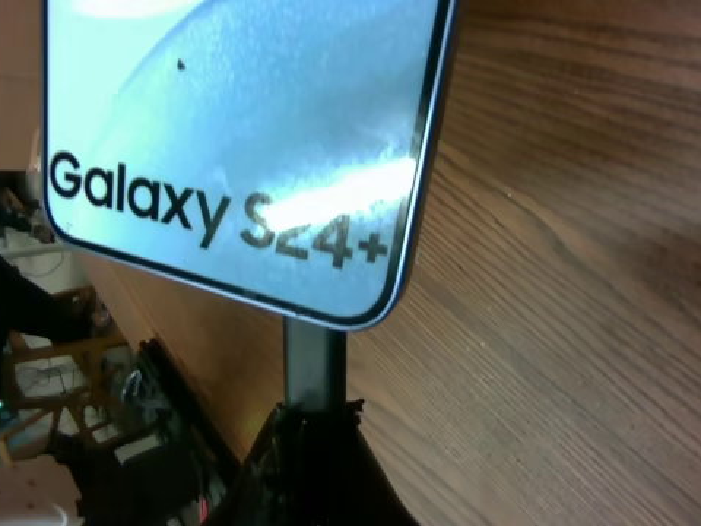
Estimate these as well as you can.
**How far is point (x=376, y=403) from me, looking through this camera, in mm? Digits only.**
344

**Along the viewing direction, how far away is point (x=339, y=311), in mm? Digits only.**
73

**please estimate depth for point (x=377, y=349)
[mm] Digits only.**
336

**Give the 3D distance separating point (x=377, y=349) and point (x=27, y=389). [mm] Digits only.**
2011

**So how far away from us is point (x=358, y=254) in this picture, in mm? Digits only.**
71

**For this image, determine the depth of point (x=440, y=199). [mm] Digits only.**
290

